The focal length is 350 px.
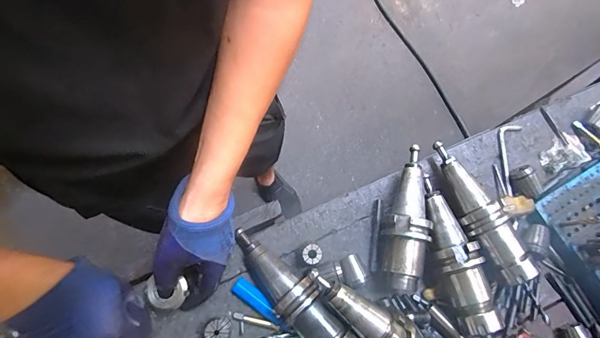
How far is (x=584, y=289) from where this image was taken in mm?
436

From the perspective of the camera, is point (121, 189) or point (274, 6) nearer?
point (274, 6)

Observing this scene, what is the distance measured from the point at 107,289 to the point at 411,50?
4.496ft

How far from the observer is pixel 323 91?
138.8cm

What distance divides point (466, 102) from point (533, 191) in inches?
38.58

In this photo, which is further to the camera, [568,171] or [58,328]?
[568,171]

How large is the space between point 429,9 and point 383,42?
24.7 cm

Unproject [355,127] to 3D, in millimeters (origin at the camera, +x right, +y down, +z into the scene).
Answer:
(211, -156, 1348)

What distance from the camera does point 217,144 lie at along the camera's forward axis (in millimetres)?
346

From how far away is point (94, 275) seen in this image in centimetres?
35.7

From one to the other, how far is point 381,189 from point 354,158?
2.761 feet

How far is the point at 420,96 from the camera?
137.4cm

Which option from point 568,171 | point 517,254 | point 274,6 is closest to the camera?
point 274,6

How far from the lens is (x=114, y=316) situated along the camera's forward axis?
1.117 ft

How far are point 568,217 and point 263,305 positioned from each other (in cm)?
40.4

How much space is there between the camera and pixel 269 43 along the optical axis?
1.050ft

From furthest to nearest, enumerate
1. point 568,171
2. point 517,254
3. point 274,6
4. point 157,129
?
point 568,171 → point 517,254 → point 157,129 → point 274,6

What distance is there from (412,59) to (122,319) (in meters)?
1.350

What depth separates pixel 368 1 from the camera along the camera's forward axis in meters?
1.486

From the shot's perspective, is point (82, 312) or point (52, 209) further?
point (52, 209)

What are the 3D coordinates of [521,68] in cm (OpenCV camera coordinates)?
(88.0, -39.8, 140.1)

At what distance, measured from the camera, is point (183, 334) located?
43.5 cm

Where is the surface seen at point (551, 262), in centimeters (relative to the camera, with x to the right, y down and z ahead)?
(33.1, 12.3, 46.0)
